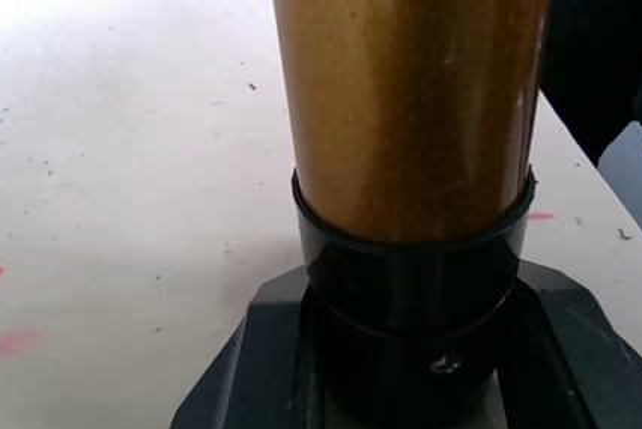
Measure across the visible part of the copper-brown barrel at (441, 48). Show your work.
Real size ≈ 2.6 cm
Edge pixels: (281, 48), (539, 48)
Size in the image = 539 - 281 = 258 px
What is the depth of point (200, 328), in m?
0.103
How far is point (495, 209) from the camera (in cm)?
6.5
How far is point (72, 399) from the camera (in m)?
0.094
